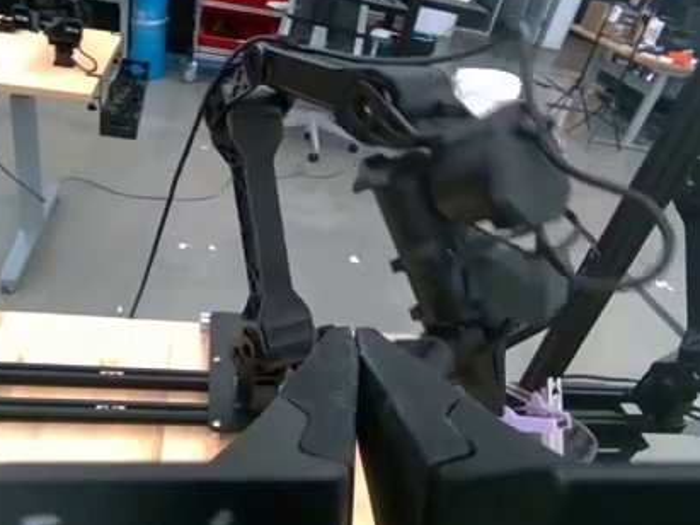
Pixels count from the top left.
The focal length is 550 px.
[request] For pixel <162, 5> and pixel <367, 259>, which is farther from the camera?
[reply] pixel <162, 5>
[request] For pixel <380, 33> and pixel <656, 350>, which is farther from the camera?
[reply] pixel <380, 33>
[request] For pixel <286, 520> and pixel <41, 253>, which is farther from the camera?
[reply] pixel <41, 253>
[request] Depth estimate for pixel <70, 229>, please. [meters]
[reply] 2.29 m
